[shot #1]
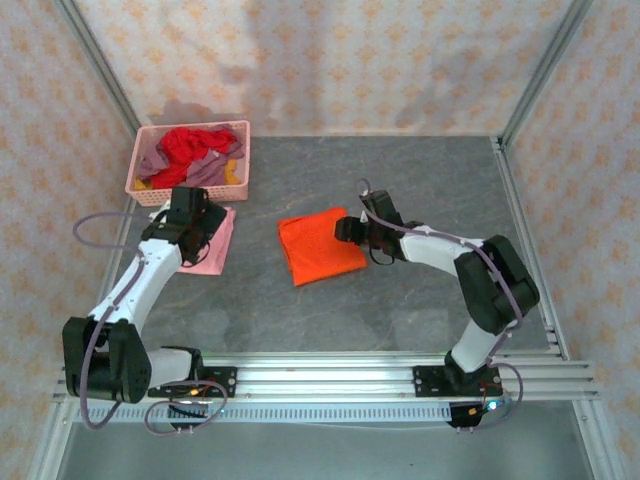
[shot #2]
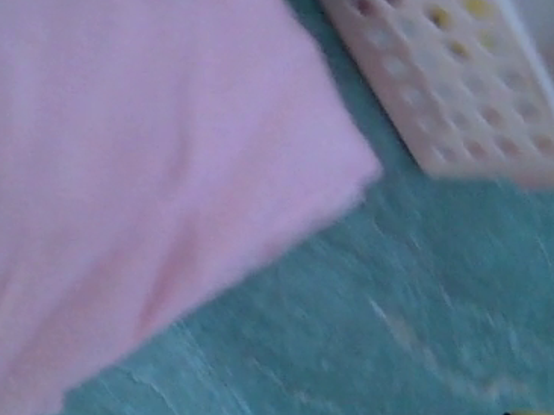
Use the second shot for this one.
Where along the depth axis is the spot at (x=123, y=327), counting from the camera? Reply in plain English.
It's roughly 0.181 m from the lens.
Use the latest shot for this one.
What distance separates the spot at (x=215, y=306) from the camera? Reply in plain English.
That's 0.233 m.
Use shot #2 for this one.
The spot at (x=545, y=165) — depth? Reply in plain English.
It's about 0.236 m away.
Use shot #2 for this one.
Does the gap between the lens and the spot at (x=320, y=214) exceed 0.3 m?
no
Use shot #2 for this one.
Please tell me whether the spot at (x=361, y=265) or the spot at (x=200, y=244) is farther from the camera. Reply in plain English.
The spot at (x=361, y=265), it's more distant.
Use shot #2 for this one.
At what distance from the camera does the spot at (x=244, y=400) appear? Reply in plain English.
It's about 0.240 m away.
